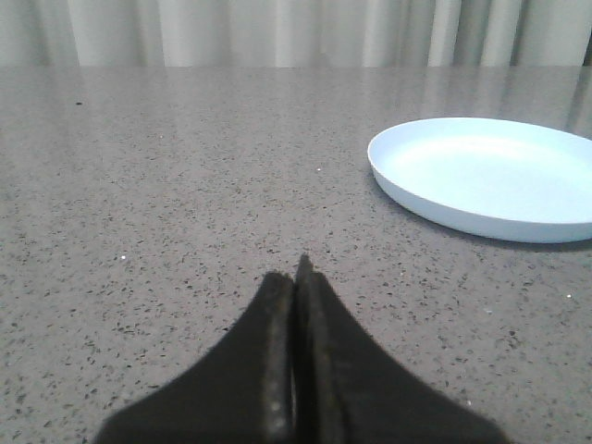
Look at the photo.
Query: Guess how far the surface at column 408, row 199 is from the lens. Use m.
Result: 0.286 metres.
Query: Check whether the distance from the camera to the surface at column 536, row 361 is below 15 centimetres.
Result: No.
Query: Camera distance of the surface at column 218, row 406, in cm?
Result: 6.2 centimetres.
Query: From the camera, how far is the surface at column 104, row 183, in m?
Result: 0.336 metres.
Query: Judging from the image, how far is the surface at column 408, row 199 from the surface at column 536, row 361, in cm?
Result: 12.3 centimetres.
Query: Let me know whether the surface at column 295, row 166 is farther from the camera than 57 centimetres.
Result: No.
